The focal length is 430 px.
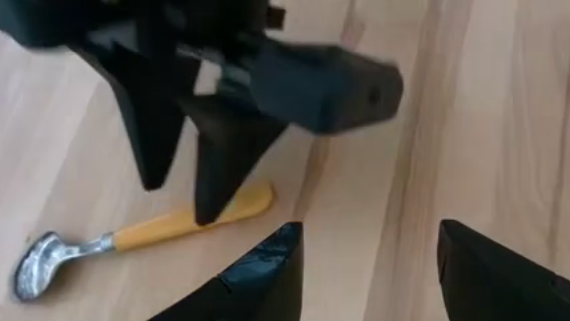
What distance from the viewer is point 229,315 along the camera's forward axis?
0.06m

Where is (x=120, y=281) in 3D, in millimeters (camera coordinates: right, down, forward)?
(-91, 68, 248)

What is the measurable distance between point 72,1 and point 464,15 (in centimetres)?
18.3

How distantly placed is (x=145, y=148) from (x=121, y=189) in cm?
6.6

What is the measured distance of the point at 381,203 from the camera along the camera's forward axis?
0.20 metres

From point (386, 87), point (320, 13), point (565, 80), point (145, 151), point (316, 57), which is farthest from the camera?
point (320, 13)

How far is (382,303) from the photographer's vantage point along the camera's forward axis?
18.2 centimetres

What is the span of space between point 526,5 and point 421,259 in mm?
138

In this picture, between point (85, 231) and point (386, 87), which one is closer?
point (386, 87)

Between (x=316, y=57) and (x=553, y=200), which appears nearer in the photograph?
(x=316, y=57)

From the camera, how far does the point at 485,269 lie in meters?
0.07

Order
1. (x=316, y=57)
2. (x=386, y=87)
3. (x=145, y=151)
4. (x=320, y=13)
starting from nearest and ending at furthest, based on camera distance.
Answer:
(x=316, y=57)
(x=386, y=87)
(x=145, y=151)
(x=320, y=13)

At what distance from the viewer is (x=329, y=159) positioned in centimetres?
22.1

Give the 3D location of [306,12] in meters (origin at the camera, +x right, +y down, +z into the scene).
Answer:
(0.014, -0.092, 0.270)

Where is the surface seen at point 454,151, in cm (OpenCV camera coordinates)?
(7.9, -0.4, 19.4)

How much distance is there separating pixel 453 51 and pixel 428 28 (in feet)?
0.07

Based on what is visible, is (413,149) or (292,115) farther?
(413,149)

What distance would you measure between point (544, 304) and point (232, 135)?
14.0 centimetres

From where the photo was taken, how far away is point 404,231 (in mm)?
190

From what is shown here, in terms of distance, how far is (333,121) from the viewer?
0.13 metres

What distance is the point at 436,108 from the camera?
0.677ft

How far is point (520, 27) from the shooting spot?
0.668ft

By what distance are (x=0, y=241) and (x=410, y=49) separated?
29.3 centimetres
